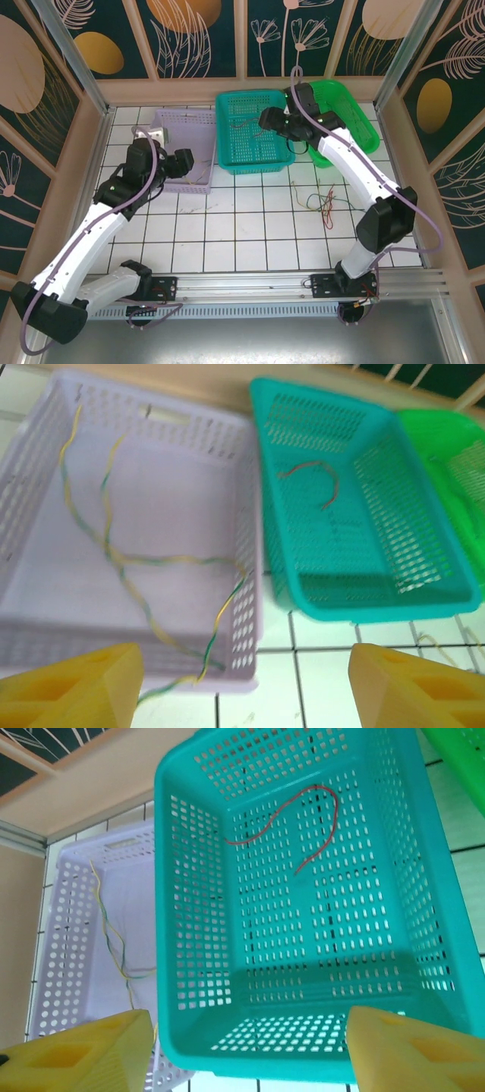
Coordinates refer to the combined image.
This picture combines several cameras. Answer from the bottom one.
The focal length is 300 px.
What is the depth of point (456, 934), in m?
0.187
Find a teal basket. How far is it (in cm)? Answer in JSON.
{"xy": [189, 955], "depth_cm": 32.7}
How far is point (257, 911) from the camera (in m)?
0.374
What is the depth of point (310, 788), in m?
0.363
